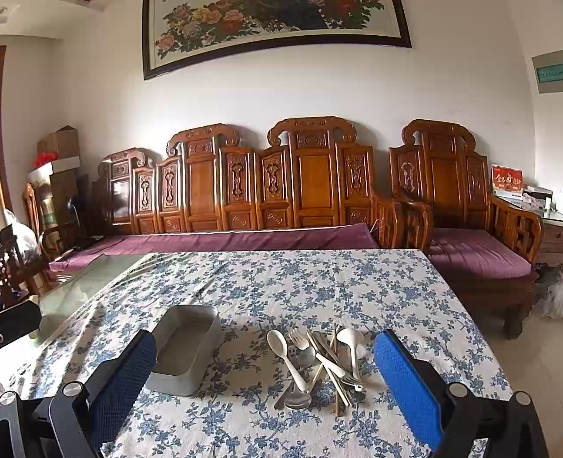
What's the camera's distance to the table near (267,443) (millimeters)? ~283 mm.
What's the camera's distance to the spot at (232,297) (millimeters)? ~674 mm.
What's the camera's distance to the spot at (417,317) (millimeters)? ~527 mm.
What's the camera's distance to the utensils near (320,361) (millimeters)? ~440 mm.
What's the camera's distance to the tin near (186,349) (millimeters)? ~481 mm.
